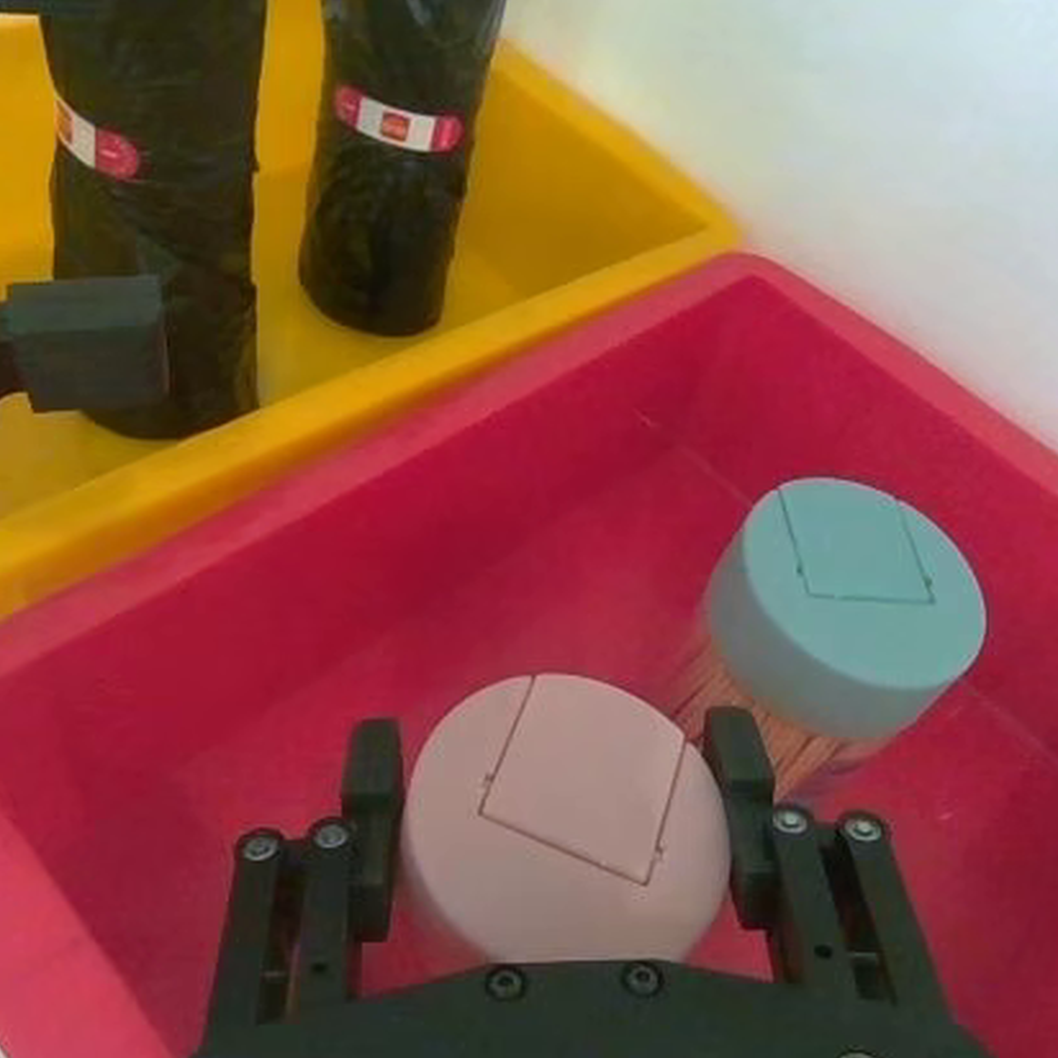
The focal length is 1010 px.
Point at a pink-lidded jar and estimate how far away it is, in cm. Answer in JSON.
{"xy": [558, 815], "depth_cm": 13.4}
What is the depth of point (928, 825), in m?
0.242
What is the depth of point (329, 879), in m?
0.129
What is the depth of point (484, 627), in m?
0.255
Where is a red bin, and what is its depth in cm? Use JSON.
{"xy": [73, 766], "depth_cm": 18.8}
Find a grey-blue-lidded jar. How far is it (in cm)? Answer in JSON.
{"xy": [841, 612], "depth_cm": 17.7}
